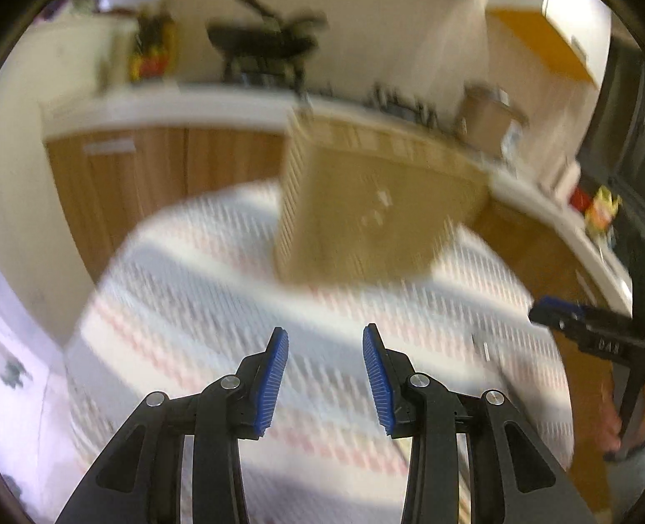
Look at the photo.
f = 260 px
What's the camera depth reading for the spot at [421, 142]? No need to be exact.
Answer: 224 mm
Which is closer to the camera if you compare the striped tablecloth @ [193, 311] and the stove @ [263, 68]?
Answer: the striped tablecloth
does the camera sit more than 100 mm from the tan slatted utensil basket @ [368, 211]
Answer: yes
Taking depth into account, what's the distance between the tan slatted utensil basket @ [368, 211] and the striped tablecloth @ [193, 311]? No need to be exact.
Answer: 167 mm
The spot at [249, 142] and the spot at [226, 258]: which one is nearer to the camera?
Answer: the spot at [226, 258]
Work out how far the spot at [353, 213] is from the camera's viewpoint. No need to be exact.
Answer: 186 mm
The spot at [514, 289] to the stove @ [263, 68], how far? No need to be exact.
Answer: 736 mm
